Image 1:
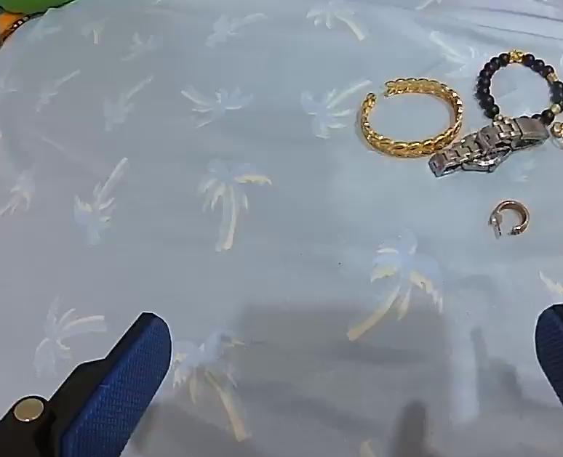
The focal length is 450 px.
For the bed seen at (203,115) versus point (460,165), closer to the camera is point (460,165).
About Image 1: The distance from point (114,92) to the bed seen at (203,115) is 9.5 centimeters.
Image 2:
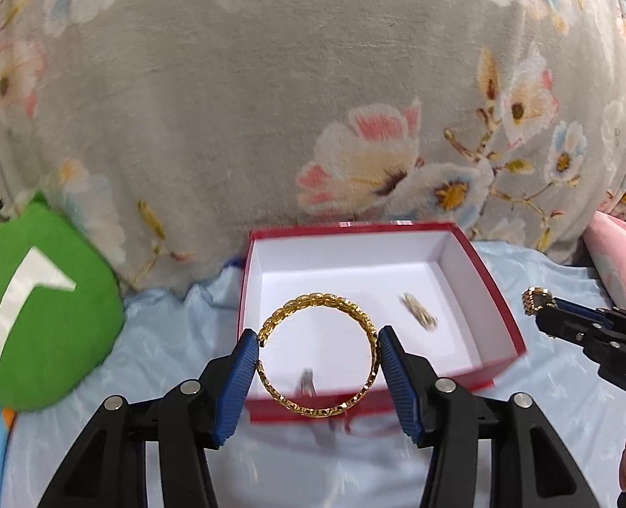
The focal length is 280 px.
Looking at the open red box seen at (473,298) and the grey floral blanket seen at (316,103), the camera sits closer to the grey floral blanket.
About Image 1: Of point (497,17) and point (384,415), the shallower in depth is point (384,415).
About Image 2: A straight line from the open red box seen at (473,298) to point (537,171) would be 30.9 centimeters long.
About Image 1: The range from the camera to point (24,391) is 20.2 centimeters.
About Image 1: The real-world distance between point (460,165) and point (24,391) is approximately 26.1 centimeters.
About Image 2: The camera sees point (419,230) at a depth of 41.7 centimeters.
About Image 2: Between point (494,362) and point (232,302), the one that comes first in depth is point (494,362).
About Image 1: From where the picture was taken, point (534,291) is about 17.1 centimeters away.
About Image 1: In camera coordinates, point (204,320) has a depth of 20.3 centimeters.
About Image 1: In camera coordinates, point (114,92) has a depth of 31.9 centimeters.
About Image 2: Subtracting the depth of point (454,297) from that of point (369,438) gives -15.3 centimeters.
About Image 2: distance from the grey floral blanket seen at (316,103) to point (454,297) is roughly 35.4 centimeters
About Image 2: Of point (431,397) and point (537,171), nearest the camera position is point (431,397).
